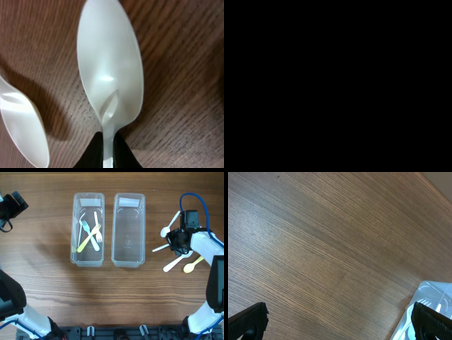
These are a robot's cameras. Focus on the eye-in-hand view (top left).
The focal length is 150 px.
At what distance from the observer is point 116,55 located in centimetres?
7.5

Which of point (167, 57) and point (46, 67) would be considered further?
point (46, 67)

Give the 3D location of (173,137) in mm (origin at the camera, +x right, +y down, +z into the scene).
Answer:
(34, 30, 85)

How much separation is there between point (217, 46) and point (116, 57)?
0.142 ft

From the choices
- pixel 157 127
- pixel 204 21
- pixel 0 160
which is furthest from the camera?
pixel 0 160

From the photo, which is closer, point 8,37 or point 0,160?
point 8,37

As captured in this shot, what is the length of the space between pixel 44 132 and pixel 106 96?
0.173 ft

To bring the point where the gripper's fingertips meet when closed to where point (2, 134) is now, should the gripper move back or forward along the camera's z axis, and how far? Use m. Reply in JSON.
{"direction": "forward", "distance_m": 0.037}

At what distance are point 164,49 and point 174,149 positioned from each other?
0.187 feet

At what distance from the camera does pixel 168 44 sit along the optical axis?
0.069 m

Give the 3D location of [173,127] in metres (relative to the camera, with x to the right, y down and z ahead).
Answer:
(0.033, 0.023, 0.082)

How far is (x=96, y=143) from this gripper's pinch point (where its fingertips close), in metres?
0.022

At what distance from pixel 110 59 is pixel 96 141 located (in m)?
0.042

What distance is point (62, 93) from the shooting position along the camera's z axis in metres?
0.096

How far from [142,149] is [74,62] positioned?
0.219ft

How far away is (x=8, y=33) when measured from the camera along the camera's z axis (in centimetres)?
9.2

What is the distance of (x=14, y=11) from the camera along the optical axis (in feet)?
0.279

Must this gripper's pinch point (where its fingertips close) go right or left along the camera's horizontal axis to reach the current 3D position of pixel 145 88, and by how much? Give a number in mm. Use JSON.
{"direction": "right", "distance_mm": 20}

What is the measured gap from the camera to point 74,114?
0.325 ft

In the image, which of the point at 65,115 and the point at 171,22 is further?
the point at 65,115

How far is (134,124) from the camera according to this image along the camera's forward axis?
89 mm

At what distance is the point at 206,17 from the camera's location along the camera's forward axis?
6.1 centimetres

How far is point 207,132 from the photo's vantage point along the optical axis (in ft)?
0.256

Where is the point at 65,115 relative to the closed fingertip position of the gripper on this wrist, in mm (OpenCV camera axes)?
(-29, -14, 7)

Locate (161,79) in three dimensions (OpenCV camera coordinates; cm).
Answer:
(2.4, -0.2, 7.5)

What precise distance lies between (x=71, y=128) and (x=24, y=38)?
65mm

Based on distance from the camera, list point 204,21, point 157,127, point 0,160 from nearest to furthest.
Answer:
point 204,21
point 157,127
point 0,160
